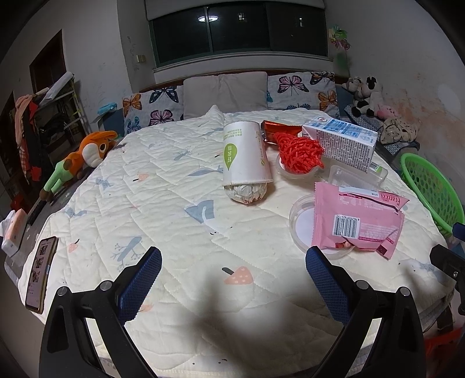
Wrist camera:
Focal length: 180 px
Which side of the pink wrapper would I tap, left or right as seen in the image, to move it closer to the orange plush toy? right
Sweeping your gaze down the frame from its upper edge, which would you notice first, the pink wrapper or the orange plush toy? the orange plush toy
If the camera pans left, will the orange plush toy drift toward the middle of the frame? yes
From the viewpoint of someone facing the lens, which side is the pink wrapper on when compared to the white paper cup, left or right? left
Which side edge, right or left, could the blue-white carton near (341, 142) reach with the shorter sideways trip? right
